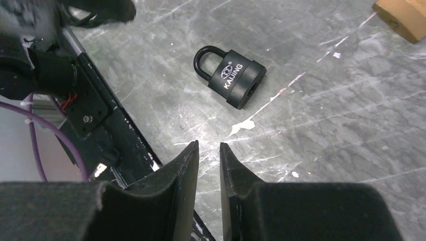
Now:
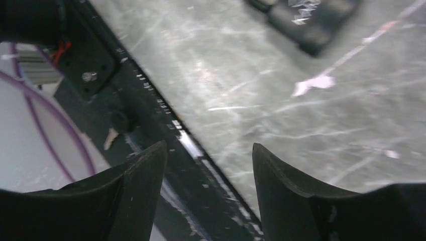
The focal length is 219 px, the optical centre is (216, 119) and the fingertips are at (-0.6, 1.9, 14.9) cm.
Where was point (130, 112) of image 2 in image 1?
[116, 147]
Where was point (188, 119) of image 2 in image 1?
[159, 152]
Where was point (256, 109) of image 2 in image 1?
[206, 143]
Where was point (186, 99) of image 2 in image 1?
[158, 137]
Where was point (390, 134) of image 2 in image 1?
[292, 160]
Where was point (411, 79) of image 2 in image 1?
[299, 123]
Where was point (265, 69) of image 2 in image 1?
[212, 115]
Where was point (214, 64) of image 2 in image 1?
[178, 112]
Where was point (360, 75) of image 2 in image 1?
[270, 120]
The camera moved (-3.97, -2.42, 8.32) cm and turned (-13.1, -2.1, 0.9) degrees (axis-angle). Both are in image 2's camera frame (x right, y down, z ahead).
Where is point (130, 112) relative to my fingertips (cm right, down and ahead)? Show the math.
In image 1: (116, 147)
Lens distortion: small
Without the rotation = (116, 147) rotated by (13.1, 2.1, -0.9) degrees = (126, 98)
Disparity in y = 98 - 112 = -14 px
Pixels from centre = 98 - 119 = -21 px
Depth = (focal length × move down - pixels from centre × move ahead) / disparity = (219 × (-2.42) - (-21) × 8.32) / (-14) = (-529.98 - (-174.72)) / (-14) = -355.26 / (-14) = 25.4 cm
Right of the camera = (x - centre x) × depth / focal length = (130 - 216) × 25.4 / 219 = -10.0 cm
Down from the camera = (y - centre y) × depth / focal length = (112 - 119) × 25.4 / 219 = -0.8 cm
Offset = (right, down, depth) - fingertips = (-10.0, -0.8, 25.4) - (-0.6, 1.9, 14.9) = (-9.4, -2.7, 10.5) cm
Would closing now pinch that exact spot? no
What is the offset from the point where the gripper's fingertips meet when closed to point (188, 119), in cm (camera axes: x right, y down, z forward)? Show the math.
In image 1: (159, 152)
Lens distortion: small
Without the rotation = (159, 152) rotated by (13.1, 2.1, -0.9) degrees = (168, 102)
Disparity in x = 168 - 188 = -20 px
Pixels from centre = 168 - 216 = -48 px
Depth = (focal length × move right - pixels from centre × move ahead) / disparity = (219 × (-3.97) - (-48) × 8.32) / (-20) = (-869.43 - (-399.36)) / (-20) = -470.07 / (-20) = 23.5 cm
Right of the camera = (x - centre x) × depth / focal length = (188 - 216) × 23.5 / 219 = -3.0 cm
Down from the camera = (y - centre y) × depth / focal length = (119 - 119) × 23.5 / 219 = 0.0 cm
Offset = (right, down, depth) - fingertips = (-3.0, 0.0, 23.5) - (-0.6, 1.9, 14.9) = (-2.4, -1.9, 8.6) cm
Would closing now pinch that exact spot? no
